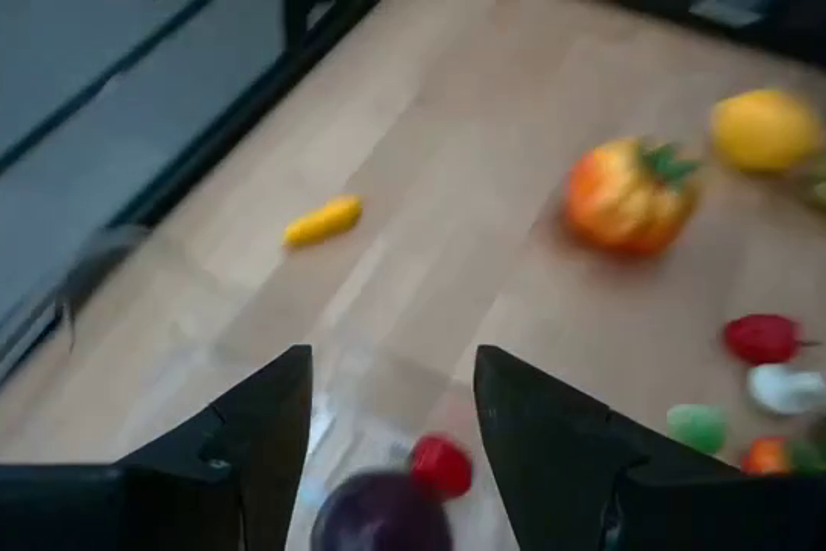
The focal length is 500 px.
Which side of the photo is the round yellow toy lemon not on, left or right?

Left

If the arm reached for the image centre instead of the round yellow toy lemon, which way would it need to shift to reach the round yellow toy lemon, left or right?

Right

